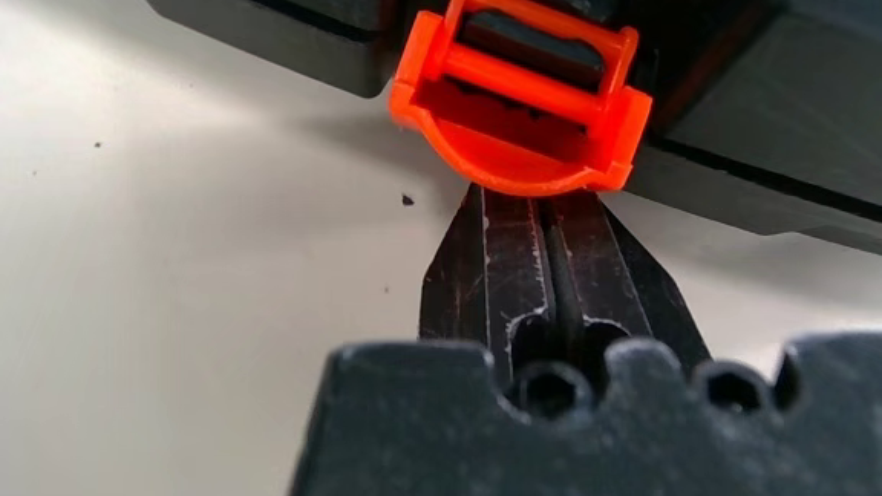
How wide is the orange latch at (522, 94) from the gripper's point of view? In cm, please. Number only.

2.7

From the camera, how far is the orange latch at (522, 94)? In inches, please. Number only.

2.7

